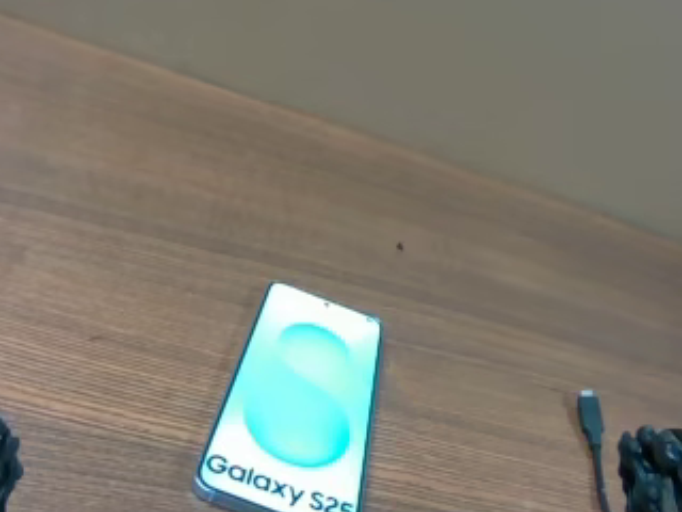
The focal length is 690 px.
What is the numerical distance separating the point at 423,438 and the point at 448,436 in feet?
0.054

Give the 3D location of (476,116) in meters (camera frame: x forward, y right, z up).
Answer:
(0.629, 0.124, 0.129)

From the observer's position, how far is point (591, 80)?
24.15 inches

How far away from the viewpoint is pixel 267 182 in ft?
1.627

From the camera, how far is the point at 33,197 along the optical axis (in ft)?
1.263

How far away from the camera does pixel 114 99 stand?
0.510m

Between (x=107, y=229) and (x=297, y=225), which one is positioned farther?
(x=297, y=225)

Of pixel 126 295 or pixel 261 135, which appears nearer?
pixel 126 295

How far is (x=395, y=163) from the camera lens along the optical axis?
60.6 centimetres

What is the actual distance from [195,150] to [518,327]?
25.7cm

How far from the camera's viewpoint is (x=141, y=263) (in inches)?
14.77

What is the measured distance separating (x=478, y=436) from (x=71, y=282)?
0.223 m

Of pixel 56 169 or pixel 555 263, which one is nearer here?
pixel 56 169

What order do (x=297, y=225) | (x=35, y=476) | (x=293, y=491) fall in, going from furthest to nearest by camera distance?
1. (x=297, y=225)
2. (x=293, y=491)
3. (x=35, y=476)

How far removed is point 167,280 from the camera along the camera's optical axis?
1.222 ft

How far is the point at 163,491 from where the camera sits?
0.899 ft

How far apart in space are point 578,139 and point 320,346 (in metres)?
0.400

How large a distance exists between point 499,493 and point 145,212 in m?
0.250

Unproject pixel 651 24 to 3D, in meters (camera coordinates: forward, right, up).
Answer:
(0.585, 0.267, 0.200)

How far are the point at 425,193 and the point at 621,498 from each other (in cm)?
28.7

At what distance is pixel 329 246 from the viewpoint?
1.506 ft

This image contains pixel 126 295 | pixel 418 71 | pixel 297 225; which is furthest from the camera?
pixel 418 71

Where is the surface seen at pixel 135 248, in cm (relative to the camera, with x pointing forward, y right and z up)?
(38.3, -11.5, 0.5)
